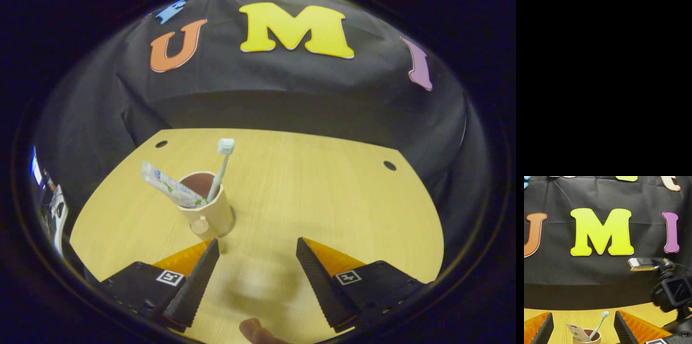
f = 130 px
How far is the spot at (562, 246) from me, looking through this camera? 62.6 cm
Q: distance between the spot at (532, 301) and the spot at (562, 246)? 37.4 cm
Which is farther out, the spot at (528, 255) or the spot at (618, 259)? the spot at (618, 259)
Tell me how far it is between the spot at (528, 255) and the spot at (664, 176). 123.1 cm
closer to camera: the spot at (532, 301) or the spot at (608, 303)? the spot at (532, 301)
